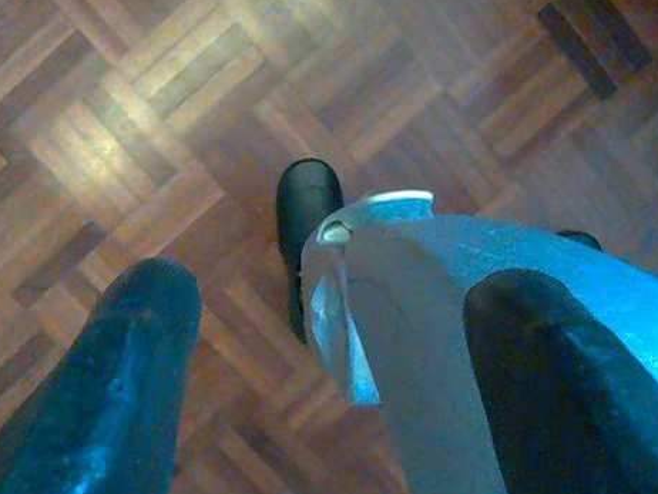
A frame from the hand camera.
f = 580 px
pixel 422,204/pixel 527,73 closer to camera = pixel 422,204
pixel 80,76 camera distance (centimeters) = 60.3
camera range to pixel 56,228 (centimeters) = 61.7
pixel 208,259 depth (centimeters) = 64.0
